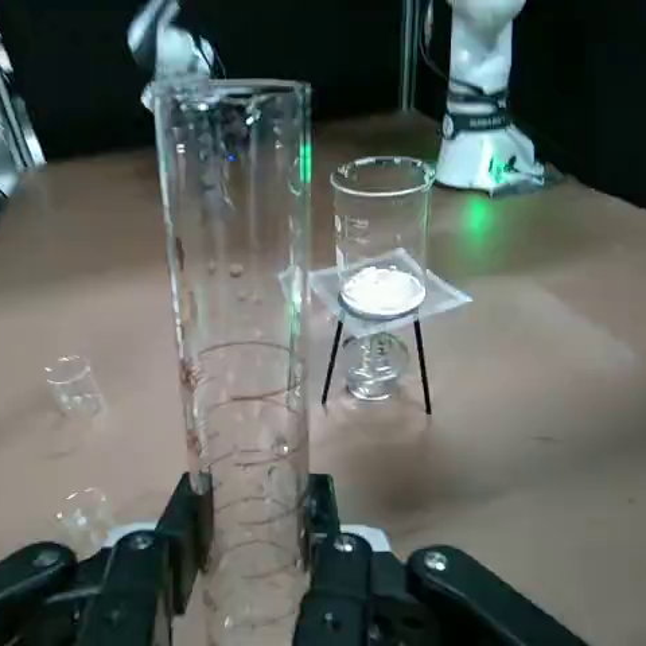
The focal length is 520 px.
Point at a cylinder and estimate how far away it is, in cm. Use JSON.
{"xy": [234, 137], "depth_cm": 10.6}
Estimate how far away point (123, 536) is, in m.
0.110
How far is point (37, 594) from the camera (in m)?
0.096
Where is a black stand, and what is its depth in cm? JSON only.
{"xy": [425, 390], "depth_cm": 54.5}
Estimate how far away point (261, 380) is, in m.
0.124
